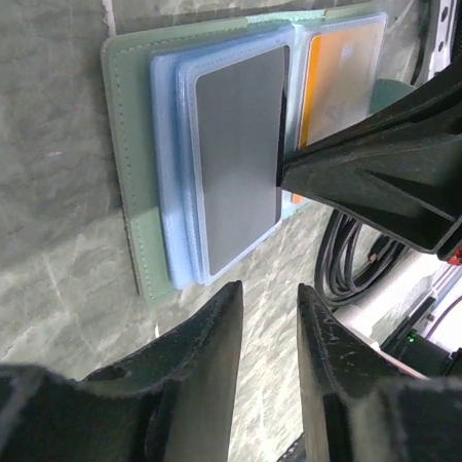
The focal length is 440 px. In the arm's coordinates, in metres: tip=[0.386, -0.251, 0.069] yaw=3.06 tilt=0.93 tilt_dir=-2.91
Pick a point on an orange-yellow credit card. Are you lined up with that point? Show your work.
Orange-yellow credit card: at (344, 47)
Spot straight below the gripper: (178, 240)
Offset right in the picture ≈ 0.097 m
Offset up in the picture ≈ 0.055 m
Picture right, in the arm's axes = (cos(yaw), sin(yaw)) = (cos(3.06), sin(3.06)) = (-0.997, 0.082)
Picture up, in the arm's axes = (-sin(yaw), cos(yaw)) = (-0.082, -0.997)
Move = offset right · picture right + offset up · picture up = 0.097 · (-0.997, 0.082) + 0.055 · (-0.082, -0.997) = (-0.101, -0.047) m
Goal = tip + move = (0.386, -0.251) + (-0.101, -0.047) = (0.285, -0.298) m
Length of the move = √((-0.101)² + (-0.047)²) = 0.111 m
Lined up (within 0.02 m)? 0.111 ≥ 0.02, so no
